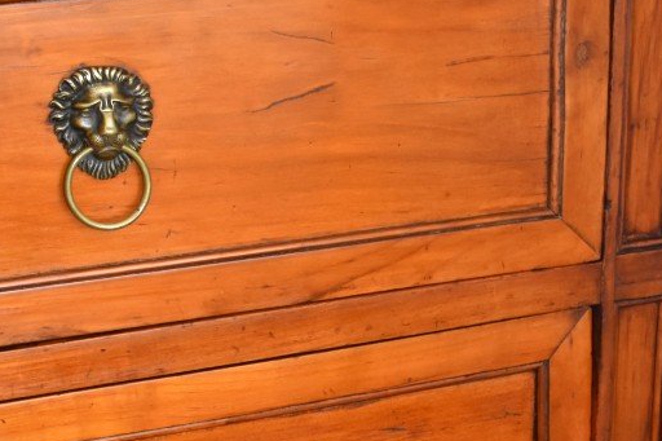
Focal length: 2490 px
How far is the scrolled brass ornament @ (102, 131) from where the picture was taken? Reply in plain English.
I'd estimate 4 feet.
Estimate the distance from the camera to point (100, 86). Reply in plain English.
The camera is 4 feet from point (100, 86).
How far back from the lens is point (111, 225)? Reply in plain English.
Depth: 4 feet.
